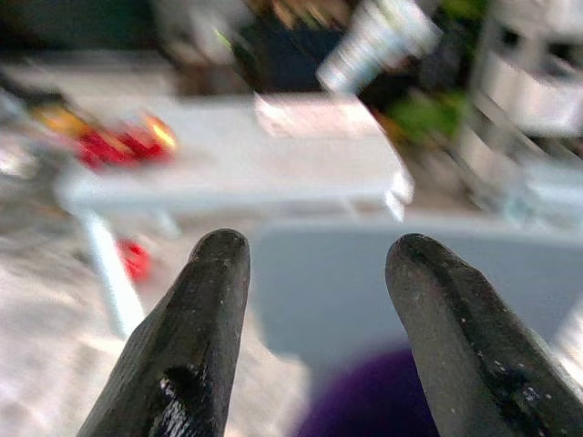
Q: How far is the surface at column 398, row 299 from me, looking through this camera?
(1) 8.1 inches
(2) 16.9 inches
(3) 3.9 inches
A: 3
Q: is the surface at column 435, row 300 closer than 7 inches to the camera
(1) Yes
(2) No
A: 1
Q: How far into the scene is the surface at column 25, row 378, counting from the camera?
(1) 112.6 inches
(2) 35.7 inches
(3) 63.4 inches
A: 2
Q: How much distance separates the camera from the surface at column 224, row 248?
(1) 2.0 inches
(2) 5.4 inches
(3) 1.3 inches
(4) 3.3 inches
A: 4
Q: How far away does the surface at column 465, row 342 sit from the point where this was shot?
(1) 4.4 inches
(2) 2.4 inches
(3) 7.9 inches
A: 2
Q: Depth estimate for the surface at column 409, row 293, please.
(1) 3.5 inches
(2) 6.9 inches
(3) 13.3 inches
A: 1
